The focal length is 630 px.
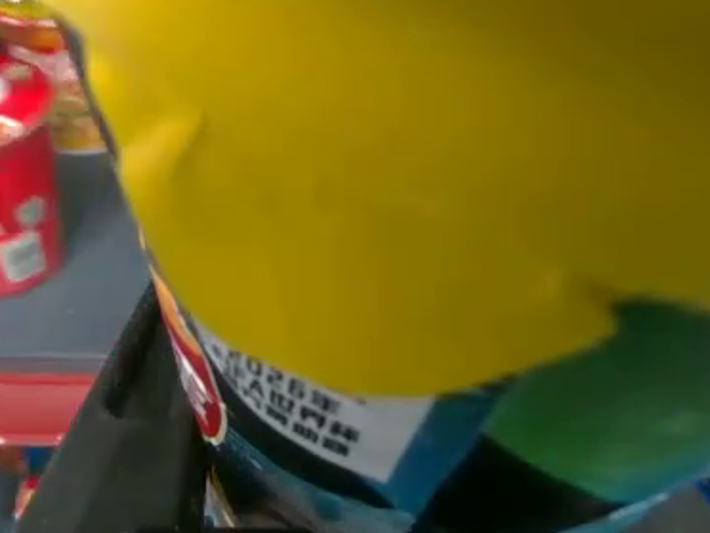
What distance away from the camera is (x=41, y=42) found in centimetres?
36.0

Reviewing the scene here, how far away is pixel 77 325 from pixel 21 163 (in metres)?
0.09

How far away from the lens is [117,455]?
0.07 meters

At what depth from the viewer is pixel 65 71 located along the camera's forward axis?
37.5 cm

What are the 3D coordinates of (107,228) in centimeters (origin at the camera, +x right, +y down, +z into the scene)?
(-15.4, -2.4, 37.4)

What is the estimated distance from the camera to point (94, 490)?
0.07 meters

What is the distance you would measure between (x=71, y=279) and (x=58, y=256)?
0.01 m

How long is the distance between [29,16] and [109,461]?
0.38 m

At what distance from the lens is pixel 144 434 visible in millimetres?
75

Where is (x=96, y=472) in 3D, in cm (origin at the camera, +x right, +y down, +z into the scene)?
(-3.0, 2.4, 6.9)

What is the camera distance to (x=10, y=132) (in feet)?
0.87

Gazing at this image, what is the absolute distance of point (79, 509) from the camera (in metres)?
0.07

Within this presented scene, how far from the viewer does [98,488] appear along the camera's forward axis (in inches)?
2.66

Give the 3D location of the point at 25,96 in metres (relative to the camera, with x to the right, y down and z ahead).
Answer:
(-0.159, -0.082, 0.284)

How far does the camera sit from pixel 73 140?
412mm
